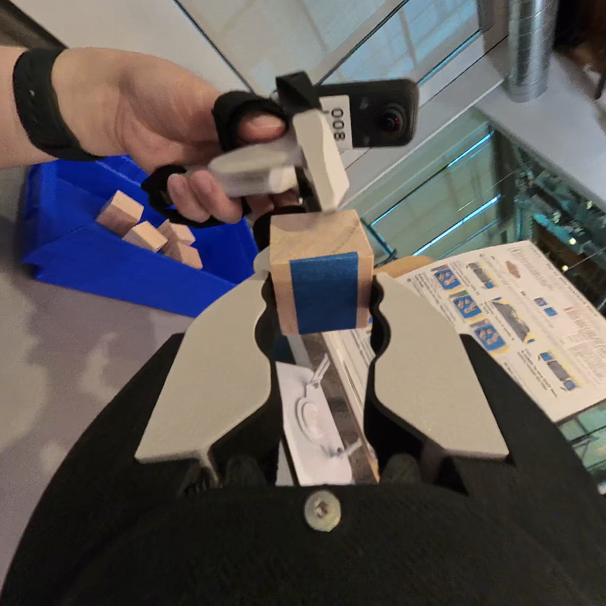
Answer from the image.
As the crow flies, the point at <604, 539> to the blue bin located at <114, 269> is 40.1 cm.
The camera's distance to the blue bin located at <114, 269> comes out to 35.4 cm.
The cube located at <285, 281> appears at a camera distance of 11.9 cm.
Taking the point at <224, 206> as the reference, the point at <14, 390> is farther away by 8.0 cm.
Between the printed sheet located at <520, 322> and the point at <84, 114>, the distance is 55.8 cm.
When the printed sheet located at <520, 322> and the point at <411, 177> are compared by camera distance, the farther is the point at <411, 177>.
